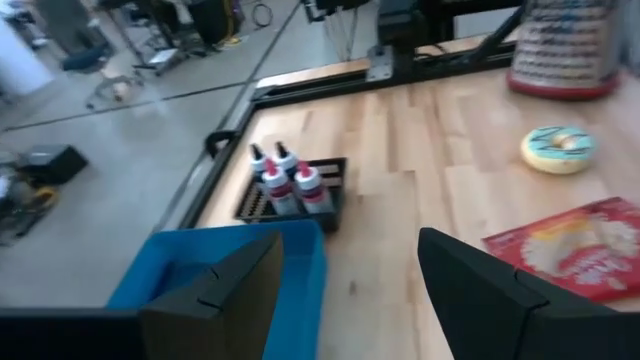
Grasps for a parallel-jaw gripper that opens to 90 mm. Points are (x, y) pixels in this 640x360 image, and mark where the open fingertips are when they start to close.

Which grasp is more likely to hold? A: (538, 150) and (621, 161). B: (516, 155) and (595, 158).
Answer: B

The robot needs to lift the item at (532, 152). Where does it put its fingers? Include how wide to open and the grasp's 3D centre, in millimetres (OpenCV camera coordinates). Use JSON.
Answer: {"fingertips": [[517, 149], [595, 160]], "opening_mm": 90, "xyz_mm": [321, -40, 444]}

